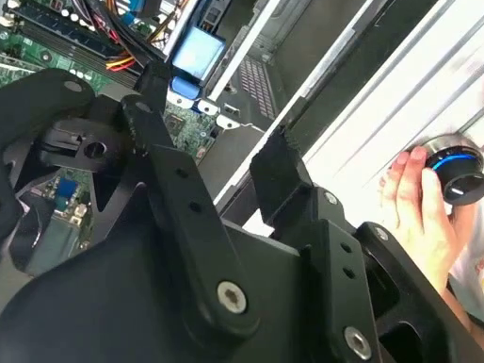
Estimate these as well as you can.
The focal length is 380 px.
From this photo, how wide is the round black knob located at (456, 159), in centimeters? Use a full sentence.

From the image, the width of the round black knob located at (456, 159) is estimated at 5.0cm.

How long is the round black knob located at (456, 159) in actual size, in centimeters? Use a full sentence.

The object referred to as the round black knob located at (456, 159) is roughly 7.6cm long.

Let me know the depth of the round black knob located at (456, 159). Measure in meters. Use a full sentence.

The distance from the camera to the round black knob located at (456, 159) is 0.390m.

